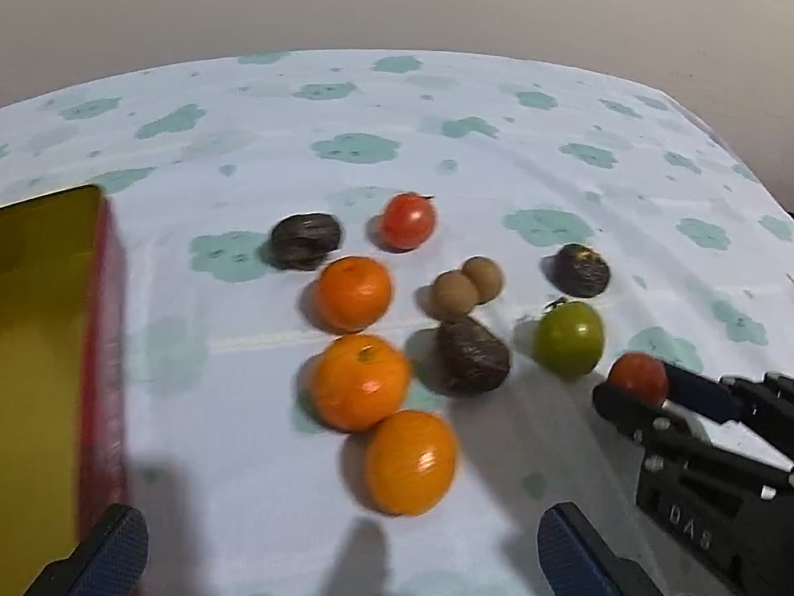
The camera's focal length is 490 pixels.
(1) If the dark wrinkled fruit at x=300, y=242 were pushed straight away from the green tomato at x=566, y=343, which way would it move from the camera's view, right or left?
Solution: Left
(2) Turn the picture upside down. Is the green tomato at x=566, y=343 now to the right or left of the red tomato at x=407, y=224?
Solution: Left
